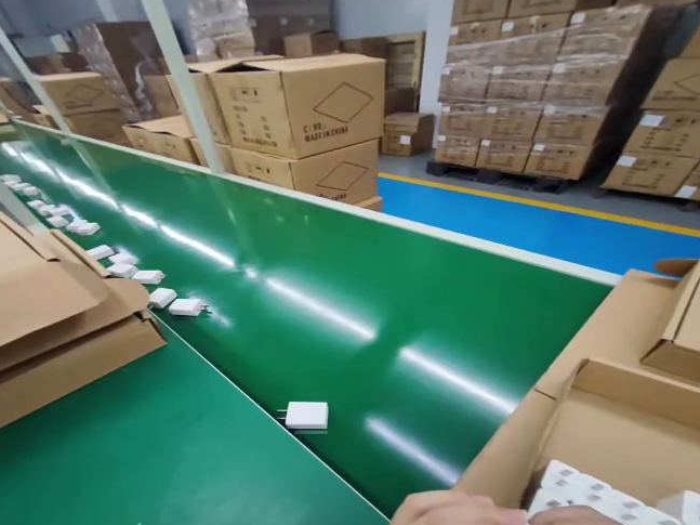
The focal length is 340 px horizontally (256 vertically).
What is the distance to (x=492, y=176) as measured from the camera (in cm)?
271.1

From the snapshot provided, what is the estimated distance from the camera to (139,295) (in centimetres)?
41.4

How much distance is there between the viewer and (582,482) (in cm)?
26.7

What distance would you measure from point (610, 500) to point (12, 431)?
23.62 inches

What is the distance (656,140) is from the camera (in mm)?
2080

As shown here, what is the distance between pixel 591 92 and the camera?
2.074 meters

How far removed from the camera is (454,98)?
2.713 metres

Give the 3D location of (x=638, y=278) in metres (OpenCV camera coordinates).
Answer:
(0.476, 0.038, 0.591)

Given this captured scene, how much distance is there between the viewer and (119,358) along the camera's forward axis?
0.408 metres

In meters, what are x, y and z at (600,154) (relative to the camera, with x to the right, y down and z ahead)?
(1.455, -0.809, 2.215)

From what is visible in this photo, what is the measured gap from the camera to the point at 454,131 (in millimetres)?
2752

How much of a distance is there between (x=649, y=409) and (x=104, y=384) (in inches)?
25.04

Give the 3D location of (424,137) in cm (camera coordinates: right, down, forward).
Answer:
(66.3, -147.4, 343.3)

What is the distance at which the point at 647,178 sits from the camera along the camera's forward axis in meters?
2.172
